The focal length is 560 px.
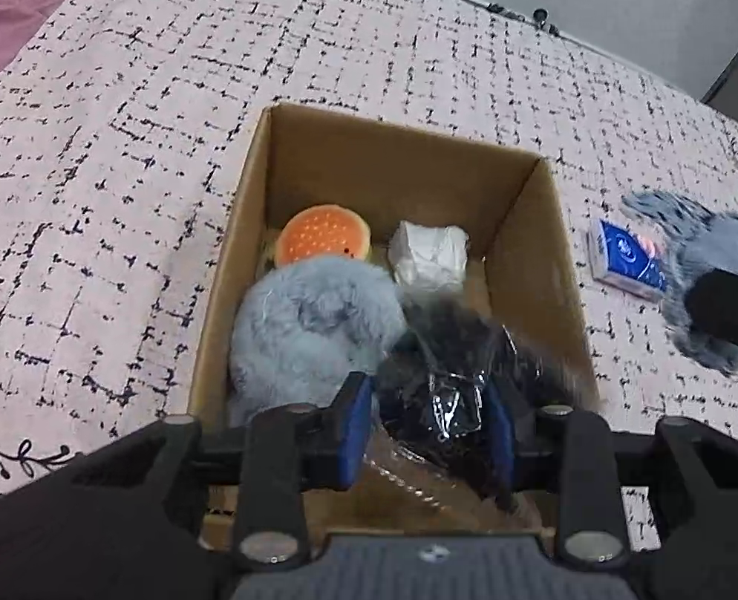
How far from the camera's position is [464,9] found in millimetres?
581

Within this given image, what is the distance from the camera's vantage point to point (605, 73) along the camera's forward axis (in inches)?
23.30

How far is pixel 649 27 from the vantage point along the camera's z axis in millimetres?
1372

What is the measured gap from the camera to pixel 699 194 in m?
0.514

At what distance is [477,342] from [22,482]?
225 mm

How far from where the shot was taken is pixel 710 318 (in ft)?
0.418

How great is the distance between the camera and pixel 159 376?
0.273 m

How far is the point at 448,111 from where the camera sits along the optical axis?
0.464 meters

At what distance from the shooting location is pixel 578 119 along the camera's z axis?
20.41 inches

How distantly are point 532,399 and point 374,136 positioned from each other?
18.0cm

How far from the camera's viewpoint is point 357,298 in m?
0.245

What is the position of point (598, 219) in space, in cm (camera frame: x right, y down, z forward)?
(19.7, -6.8, 44.4)

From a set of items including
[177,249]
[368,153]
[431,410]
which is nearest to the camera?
[431,410]

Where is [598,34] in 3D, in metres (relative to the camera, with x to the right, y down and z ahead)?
(0.691, -0.808, 1.444)

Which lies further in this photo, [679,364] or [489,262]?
[679,364]

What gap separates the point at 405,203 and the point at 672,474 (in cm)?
25.3

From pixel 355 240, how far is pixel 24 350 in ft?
0.623

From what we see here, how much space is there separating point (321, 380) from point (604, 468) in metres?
0.159

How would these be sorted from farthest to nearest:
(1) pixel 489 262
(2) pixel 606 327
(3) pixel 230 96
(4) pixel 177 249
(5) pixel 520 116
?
(5) pixel 520 116 > (3) pixel 230 96 > (2) pixel 606 327 > (1) pixel 489 262 > (4) pixel 177 249

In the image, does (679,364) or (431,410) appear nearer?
(431,410)

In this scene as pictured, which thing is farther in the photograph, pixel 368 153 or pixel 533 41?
pixel 533 41

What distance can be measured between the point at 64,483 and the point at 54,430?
19.3 centimetres

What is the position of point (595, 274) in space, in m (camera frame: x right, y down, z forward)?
(0.174, -0.018, 0.400)
